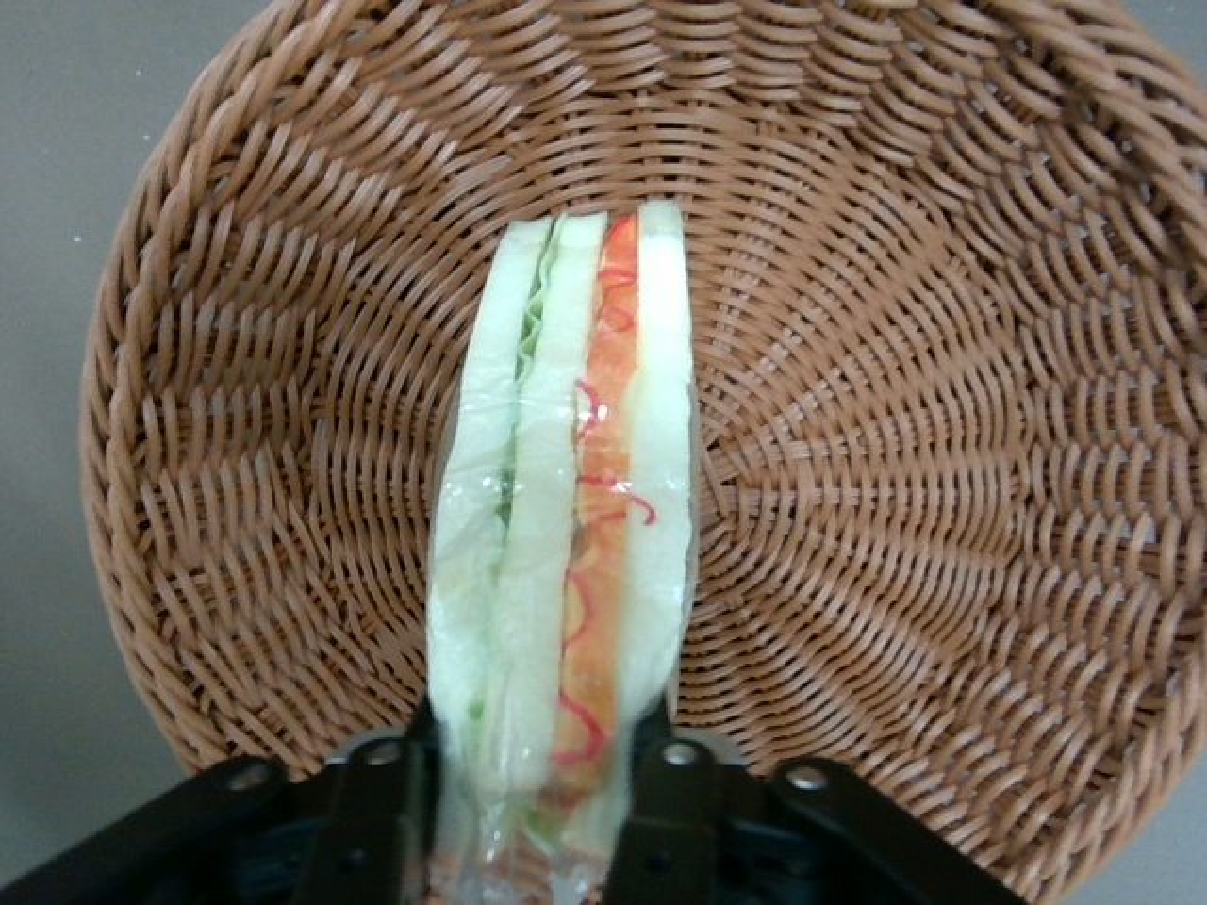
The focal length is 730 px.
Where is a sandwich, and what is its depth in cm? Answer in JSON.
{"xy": [564, 511], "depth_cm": 13.6}
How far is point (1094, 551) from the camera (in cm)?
20.0
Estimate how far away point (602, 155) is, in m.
0.202
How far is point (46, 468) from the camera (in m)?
0.240
